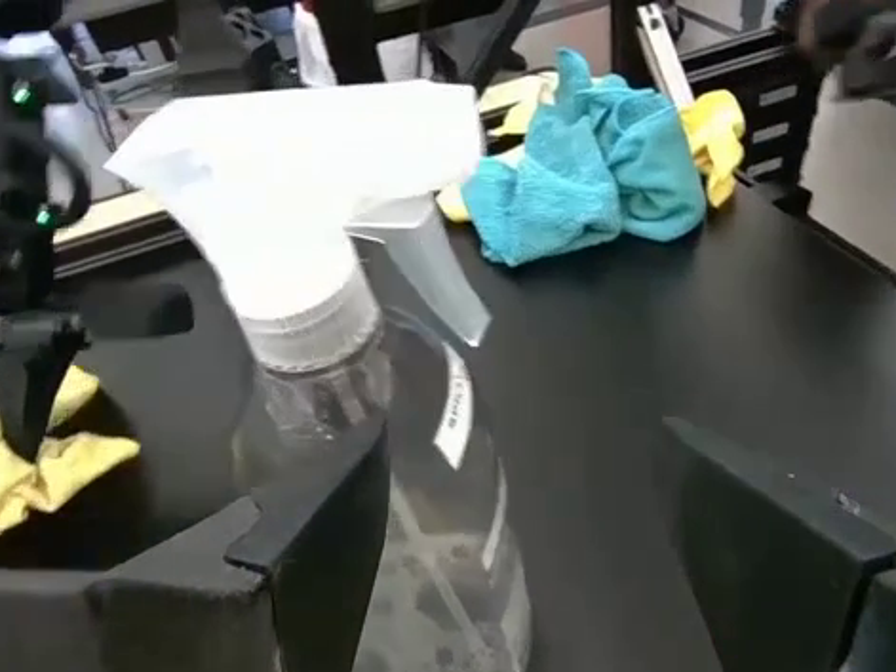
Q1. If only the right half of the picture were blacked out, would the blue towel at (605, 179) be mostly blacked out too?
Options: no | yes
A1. yes

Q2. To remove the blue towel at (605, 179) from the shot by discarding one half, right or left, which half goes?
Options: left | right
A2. right

